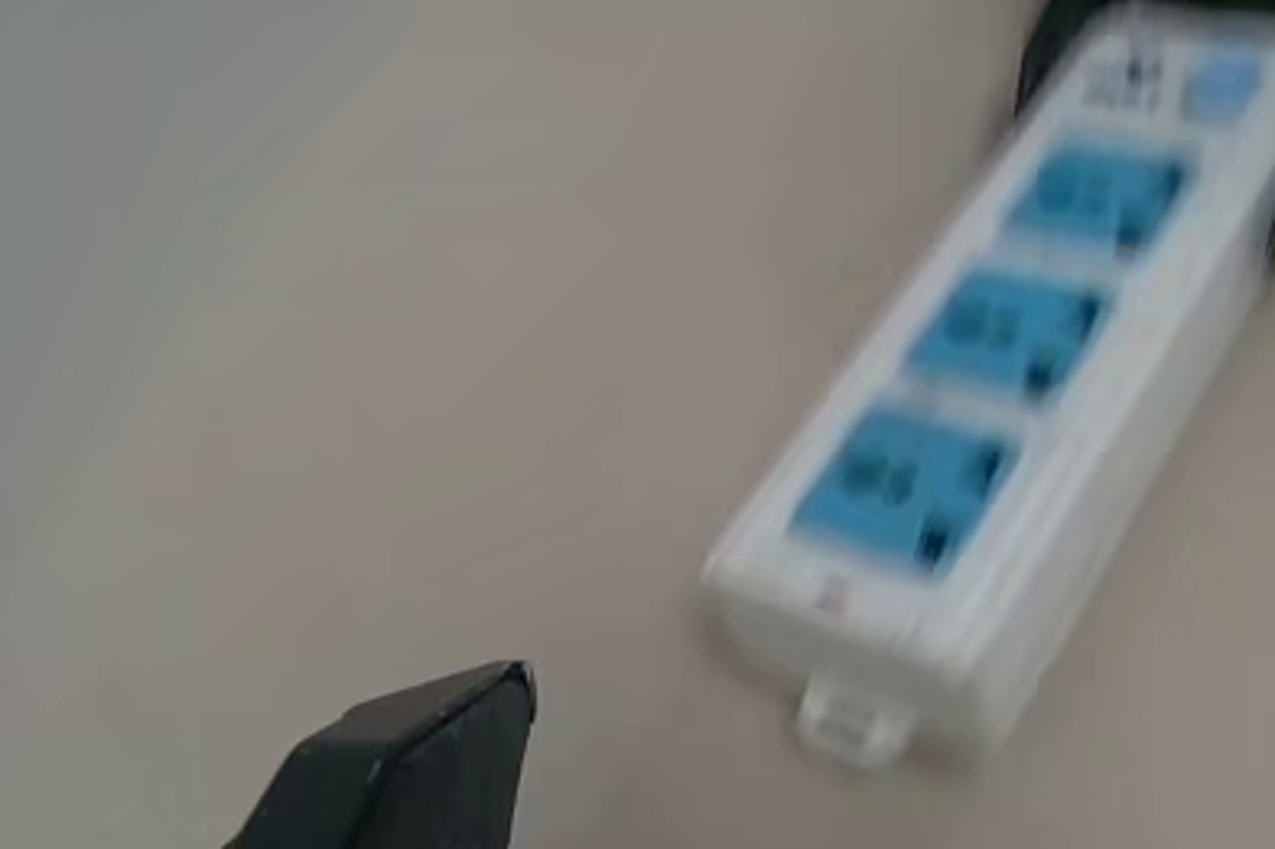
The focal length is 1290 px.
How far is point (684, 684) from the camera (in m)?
0.26
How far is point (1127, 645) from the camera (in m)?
0.25
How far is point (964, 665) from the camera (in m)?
0.21
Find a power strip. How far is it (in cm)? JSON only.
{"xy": [928, 541], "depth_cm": 22.0}
